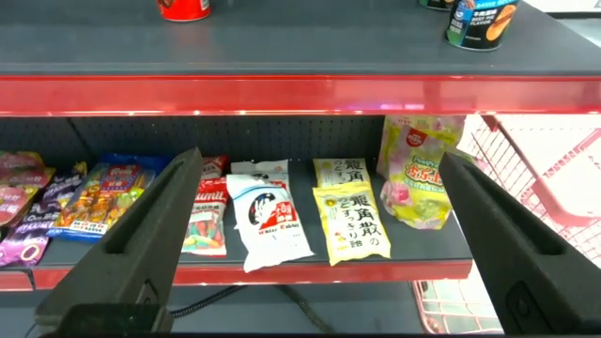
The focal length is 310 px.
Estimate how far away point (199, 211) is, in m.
0.612
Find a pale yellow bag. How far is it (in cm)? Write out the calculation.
Position in the image: (350, 211)
Endpoints: (323, 229), (378, 216)
Apparent span = sqrt((378 - 323)^2 + (229 - 216)^2) = 57 px
True span ≈ 11.4 cm
Depth = focal length * true span / apparent span = 310 * 11.4 / 57 = 62.0 cm
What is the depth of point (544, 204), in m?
0.476
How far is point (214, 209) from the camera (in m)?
0.615
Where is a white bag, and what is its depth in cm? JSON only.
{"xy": [268, 221], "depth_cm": 58.4}
